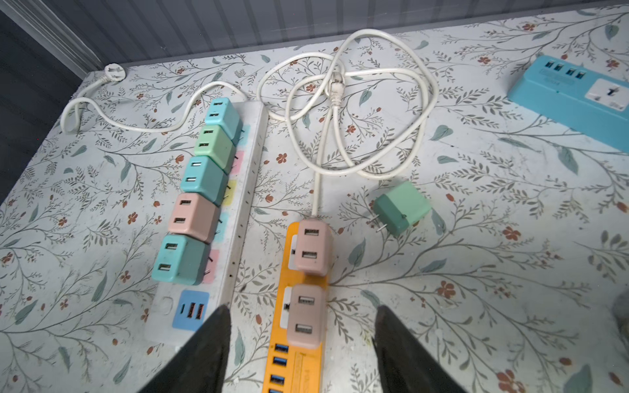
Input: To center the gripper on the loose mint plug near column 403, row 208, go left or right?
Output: right
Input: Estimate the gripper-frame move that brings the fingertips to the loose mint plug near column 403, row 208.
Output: 10.5 centimeters to the right; 3.2 centimeters down; 14.3 centimeters forward
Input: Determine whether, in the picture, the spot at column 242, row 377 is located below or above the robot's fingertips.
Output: below
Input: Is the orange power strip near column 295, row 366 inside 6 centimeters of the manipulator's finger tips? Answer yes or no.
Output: no
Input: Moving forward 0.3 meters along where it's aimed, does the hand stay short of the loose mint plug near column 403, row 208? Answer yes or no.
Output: no
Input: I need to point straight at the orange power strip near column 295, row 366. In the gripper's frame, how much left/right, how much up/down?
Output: 0.8 centimeters to the left; 12.7 centimeters down
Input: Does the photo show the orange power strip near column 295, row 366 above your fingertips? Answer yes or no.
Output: no
